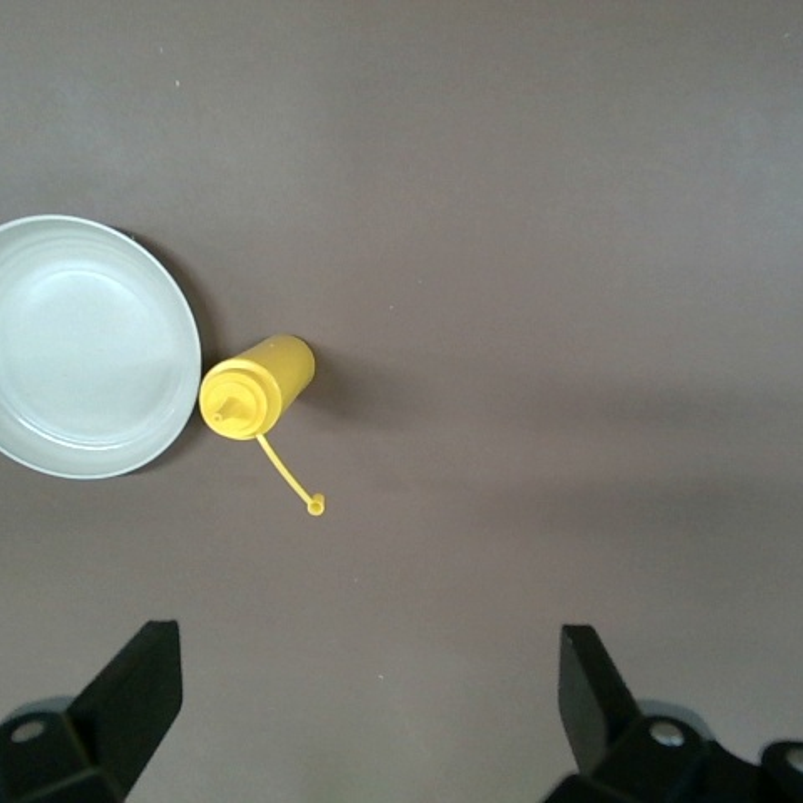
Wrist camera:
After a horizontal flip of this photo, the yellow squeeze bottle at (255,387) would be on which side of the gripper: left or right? right
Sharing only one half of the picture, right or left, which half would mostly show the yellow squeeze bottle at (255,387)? left
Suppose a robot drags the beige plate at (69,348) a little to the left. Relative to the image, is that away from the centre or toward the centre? away from the centre
